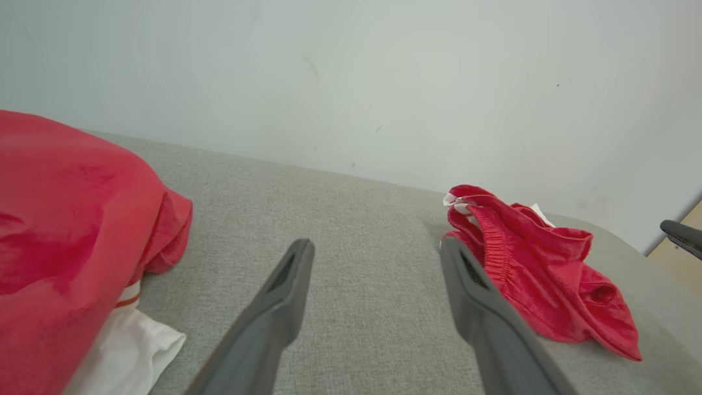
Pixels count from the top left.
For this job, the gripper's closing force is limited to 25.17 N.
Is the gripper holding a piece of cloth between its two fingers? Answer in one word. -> No
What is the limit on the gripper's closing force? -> 25.17 N
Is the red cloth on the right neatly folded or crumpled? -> Crumpled
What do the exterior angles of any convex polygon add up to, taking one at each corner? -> They always add up to 360 degrees.
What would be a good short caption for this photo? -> A gripper reaches over a grey surface with crumpled fabric lying on both sides.
Which is at less depth: the garment at pixel (538, 272) or pixel (236, 350)? -> Pixel (236, 350)
